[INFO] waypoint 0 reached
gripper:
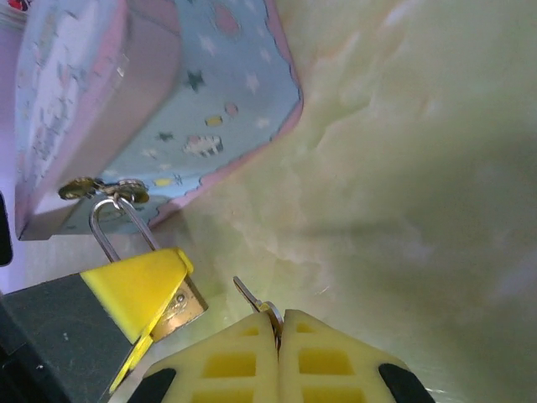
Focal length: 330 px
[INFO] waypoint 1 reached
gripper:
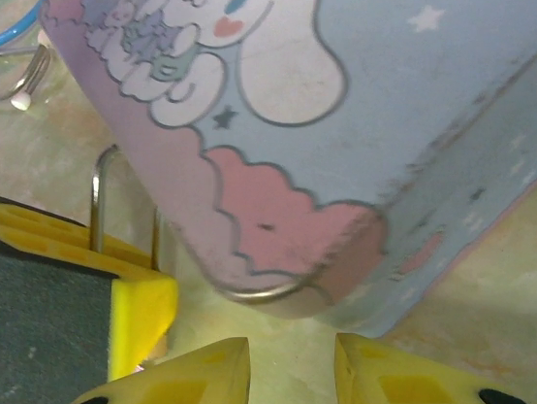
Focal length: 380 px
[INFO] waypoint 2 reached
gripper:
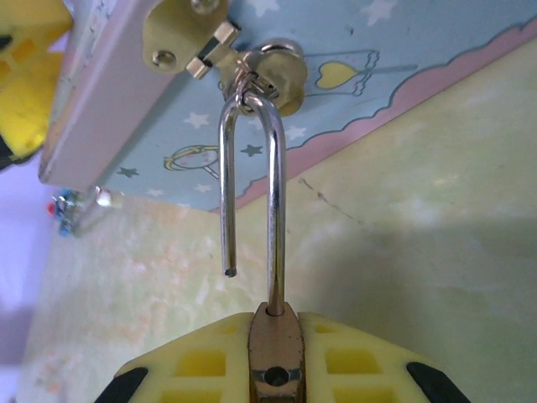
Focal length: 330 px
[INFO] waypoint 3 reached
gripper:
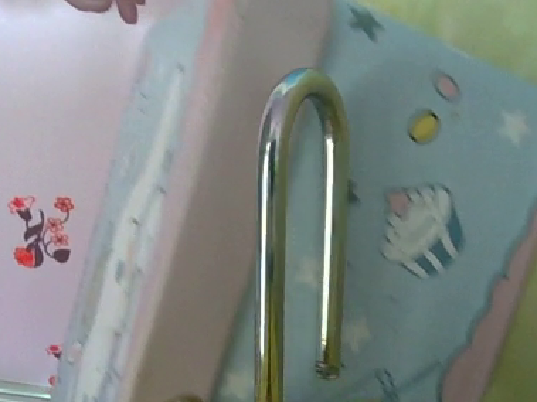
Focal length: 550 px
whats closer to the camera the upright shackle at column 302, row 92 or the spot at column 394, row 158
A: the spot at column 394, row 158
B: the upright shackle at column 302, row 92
B: the upright shackle at column 302, row 92
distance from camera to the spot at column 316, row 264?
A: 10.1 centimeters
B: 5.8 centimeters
A: 10.1 centimeters
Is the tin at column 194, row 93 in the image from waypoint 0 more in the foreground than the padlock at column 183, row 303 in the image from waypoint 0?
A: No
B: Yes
B: Yes
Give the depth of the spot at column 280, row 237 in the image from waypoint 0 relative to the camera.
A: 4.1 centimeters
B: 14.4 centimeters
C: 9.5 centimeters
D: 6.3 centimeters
B: 14.4 centimeters
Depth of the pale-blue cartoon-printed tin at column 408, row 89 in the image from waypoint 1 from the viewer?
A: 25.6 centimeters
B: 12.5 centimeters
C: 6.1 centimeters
C: 6.1 centimeters
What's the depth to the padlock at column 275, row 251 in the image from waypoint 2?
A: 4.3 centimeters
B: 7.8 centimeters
B: 7.8 centimeters
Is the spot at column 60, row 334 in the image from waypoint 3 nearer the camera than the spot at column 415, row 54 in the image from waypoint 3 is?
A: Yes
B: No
B: No
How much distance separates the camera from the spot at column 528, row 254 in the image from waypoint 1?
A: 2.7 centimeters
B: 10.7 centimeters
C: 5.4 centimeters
B: 10.7 centimeters
